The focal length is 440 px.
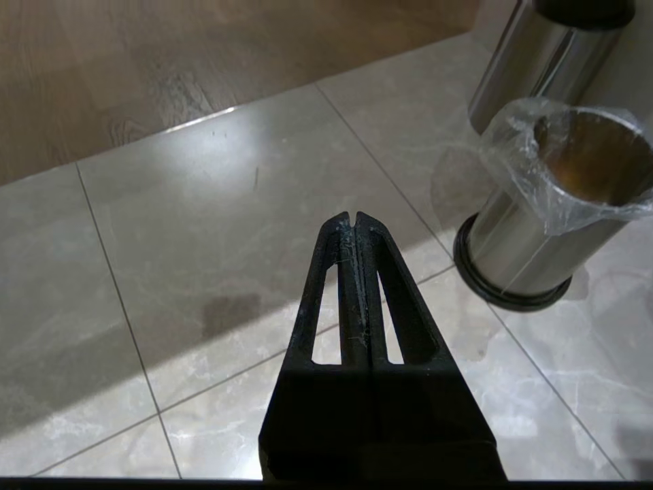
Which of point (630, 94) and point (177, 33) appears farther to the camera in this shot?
point (177, 33)

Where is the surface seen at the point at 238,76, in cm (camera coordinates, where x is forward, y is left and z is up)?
(117.1, 23.3, 44.4)

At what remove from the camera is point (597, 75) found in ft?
3.273

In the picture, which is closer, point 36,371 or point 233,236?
point 36,371

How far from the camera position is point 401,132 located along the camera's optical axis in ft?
3.545

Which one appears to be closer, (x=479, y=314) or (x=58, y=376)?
(x=58, y=376)

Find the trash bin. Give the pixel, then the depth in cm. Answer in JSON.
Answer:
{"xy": [558, 210], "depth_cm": 58.1}

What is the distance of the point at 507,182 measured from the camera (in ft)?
2.138

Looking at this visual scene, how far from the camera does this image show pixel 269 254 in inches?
34.60

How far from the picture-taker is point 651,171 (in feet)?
2.094

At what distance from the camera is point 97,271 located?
83.6cm

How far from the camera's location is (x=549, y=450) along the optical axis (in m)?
0.710

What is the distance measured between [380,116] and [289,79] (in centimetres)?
26.8

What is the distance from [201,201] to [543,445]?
0.776 meters

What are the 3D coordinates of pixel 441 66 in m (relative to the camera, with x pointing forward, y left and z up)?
(1.224, -0.313, 0.486)

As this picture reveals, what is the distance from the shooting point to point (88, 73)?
1153 millimetres

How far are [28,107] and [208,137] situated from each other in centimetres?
46.7

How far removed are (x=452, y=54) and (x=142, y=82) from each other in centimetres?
84.5
